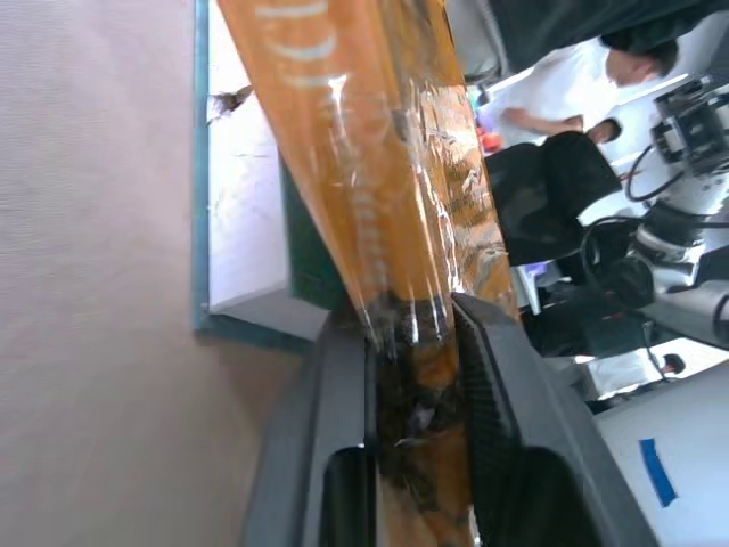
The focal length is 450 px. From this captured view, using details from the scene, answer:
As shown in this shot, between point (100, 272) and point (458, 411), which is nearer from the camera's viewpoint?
point (458, 411)

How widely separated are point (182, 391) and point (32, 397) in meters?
0.032

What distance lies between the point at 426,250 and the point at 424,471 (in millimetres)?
38

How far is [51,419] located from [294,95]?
0.232ft

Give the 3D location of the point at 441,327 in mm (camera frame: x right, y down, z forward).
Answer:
(13, 8, 74)

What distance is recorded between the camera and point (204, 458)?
0.105 metres

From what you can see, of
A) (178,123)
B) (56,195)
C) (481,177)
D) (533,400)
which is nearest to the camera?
(533,400)

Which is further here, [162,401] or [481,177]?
[481,177]

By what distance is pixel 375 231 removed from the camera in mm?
70

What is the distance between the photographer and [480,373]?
6.9cm

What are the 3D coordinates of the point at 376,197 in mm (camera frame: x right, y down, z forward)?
(2, -12, 69)

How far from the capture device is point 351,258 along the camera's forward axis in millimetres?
71

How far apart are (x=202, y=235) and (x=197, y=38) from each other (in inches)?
2.97

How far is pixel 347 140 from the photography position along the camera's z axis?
68mm

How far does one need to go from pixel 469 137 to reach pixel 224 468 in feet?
0.476

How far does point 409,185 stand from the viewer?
0.070m

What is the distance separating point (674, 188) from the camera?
41.7 centimetres

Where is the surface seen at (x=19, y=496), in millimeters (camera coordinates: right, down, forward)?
(-56, 36, 73)

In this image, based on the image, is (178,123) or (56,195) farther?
(178,123)

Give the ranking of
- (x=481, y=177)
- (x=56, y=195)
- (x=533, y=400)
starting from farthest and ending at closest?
(x=481, y=177), (x=56, y=195), (x=533, y=400)

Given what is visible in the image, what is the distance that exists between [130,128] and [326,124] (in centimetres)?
7.4

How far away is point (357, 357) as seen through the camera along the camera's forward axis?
6.8cm

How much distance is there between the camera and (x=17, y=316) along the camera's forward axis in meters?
0.080
